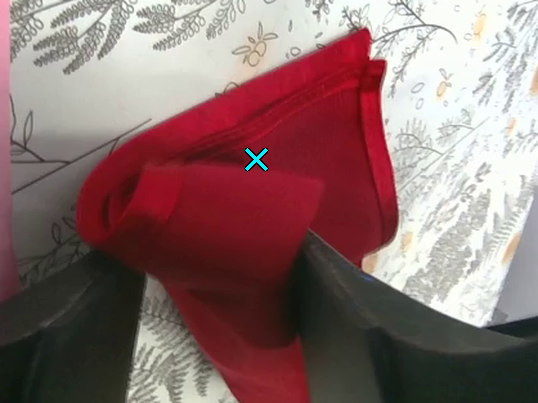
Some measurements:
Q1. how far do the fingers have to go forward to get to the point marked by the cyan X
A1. about 1.1 in

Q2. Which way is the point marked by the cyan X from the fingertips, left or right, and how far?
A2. right by 0.5 in

